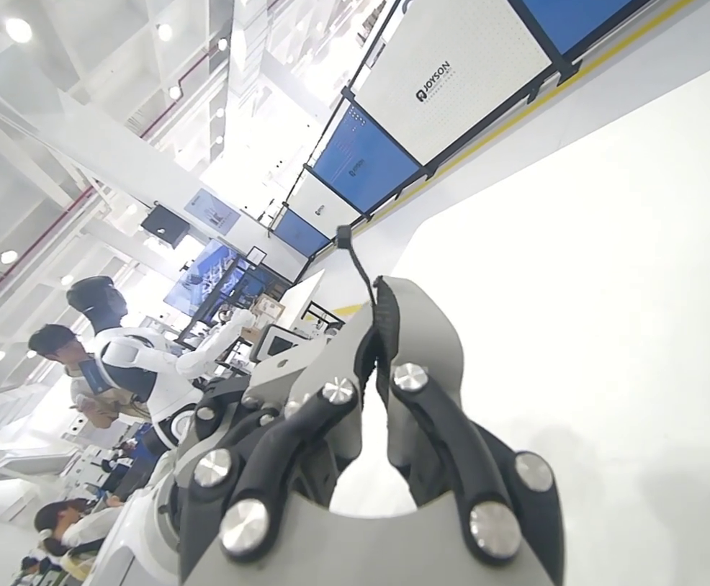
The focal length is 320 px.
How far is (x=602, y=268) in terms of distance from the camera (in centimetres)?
26.7

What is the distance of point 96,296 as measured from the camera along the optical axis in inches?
50.79

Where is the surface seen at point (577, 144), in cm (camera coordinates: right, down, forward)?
(30.9, -20.6, 40.9)

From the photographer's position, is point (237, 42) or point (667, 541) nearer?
point (667, 541)

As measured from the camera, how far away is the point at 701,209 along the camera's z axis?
0.718ft

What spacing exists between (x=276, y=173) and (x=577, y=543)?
5492mm

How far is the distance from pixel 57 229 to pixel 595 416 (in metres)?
5.45

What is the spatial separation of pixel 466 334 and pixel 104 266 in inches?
221.95

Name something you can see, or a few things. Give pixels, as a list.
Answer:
- black zip tie (356,260)

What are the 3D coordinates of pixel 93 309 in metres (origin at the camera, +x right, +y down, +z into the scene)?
(-0.916, 0.061, 1.295)

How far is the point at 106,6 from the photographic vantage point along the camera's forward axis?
3.31 m

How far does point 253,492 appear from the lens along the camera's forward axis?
0.07 metres

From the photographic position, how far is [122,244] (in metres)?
4.62

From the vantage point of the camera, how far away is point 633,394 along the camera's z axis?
0.632ft

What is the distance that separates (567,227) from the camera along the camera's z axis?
33.4cm

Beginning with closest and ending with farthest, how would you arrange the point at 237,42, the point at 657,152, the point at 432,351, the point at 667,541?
the point at 432,351 < the point at 667,541 < the point at 657,152 < the point at 237,42

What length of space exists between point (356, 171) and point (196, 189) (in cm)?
180.7

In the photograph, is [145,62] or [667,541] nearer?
[667,541]
